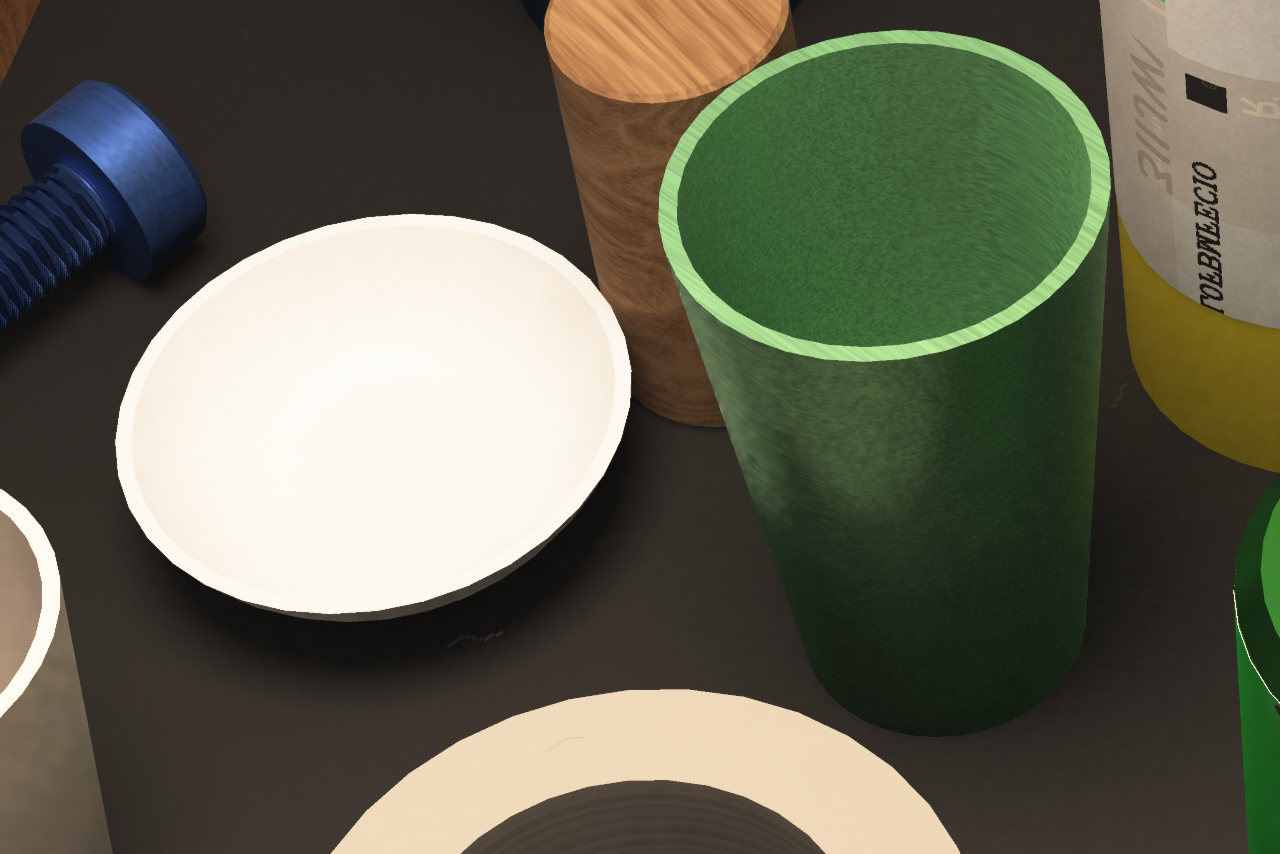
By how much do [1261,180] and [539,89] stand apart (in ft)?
0.647

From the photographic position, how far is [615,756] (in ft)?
2.286

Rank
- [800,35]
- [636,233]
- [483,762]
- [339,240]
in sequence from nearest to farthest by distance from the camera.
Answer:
1. [483,762]
2. [636,233]
3. [339,240]
4. [800,35]

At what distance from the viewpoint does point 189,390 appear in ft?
2.642

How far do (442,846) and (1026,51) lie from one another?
0.245 metres

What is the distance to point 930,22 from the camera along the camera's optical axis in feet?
2.839

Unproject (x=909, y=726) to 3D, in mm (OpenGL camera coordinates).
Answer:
(47, -53, -748)

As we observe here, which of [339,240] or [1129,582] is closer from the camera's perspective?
[1129,582]

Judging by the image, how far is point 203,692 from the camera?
2.557 feet

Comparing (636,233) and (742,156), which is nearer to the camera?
(742,156)

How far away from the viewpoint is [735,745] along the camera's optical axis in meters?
0.695

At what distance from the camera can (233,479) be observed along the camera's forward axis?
31.63 inches

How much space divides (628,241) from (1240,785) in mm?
146

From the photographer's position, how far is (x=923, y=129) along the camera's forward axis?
2.342 feet

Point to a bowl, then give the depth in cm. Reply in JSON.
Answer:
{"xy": [374, 417], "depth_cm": 81.2}

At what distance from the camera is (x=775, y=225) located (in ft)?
2.361

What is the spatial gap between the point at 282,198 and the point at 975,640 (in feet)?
0.668

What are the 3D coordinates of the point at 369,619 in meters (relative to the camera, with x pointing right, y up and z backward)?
(-0.048, -0.034, -0.763)
